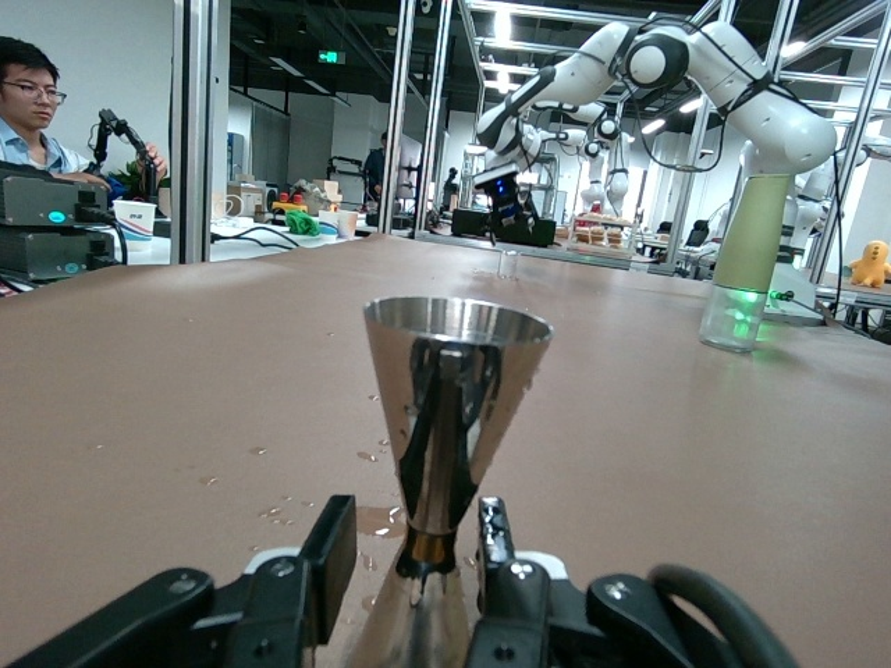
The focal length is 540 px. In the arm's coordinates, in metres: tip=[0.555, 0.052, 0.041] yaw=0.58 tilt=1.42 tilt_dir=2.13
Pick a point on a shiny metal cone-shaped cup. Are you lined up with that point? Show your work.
Shiny metal cone-shaped cup: at (453, 397)
Going straight down, the gripper lands at: (416, 544)
Error right in the picture ≈ 0.005 m
Error up in the picture ≈ -0.040 m, after correcting for the viewing angle (in raw pixels, the point is above the landing spot)
Picture right, in the arm's axes = (cos(yaw), sin(yaw)) = (cos(0.58), sin(0.58)) = (0.836, 0.548)
Picture up, in the arm's axes = (-sin(yaw), cos(yaw)) = (-0.548, 0.836)
Move = error right × picture right + error up × picture up = 0.005 × (0.836, 0.548) + (-0.040) × (-0.548, 0.836) = (0.026, -0.031) m
Goal = tip + move = (0.555, 0.052) + (0.026, -0.031) = (0.581, 0.021) m
Length of the move = √(0.026² + (-0.031)²) = 0.040 m
Lined up (within 0.02 m)? 0.040 ≥ 0.02, so no
